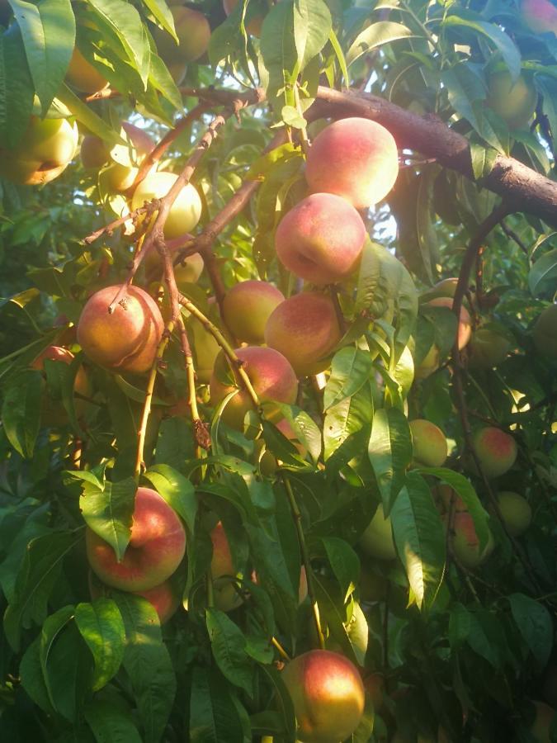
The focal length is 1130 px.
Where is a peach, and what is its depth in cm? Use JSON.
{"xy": [142, 546], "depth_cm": 79.0}
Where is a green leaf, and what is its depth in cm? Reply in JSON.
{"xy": [420, 538], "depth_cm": 82.9}
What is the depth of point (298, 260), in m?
0.919
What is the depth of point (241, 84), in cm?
113.0
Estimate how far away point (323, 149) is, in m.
0.959
